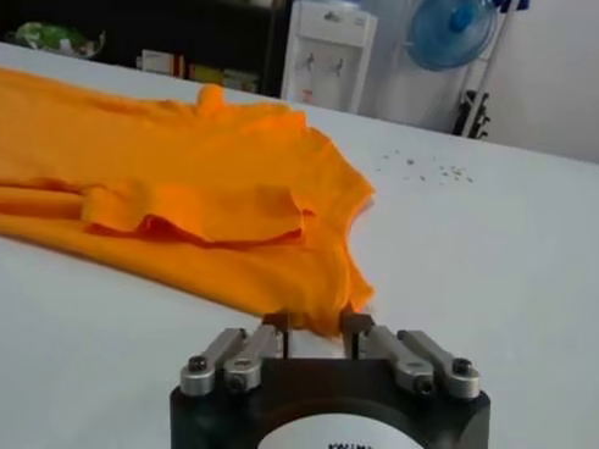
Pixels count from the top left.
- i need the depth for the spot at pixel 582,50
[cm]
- roughly 160.7 cm
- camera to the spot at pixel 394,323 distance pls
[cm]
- roughly 24.8 cm
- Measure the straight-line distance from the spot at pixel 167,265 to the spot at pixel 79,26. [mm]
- roughly 2032 mm
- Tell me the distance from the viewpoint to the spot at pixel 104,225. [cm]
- roughly 27.2 cm
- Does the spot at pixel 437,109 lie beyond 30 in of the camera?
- yes
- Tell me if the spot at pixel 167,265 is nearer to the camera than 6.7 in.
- no
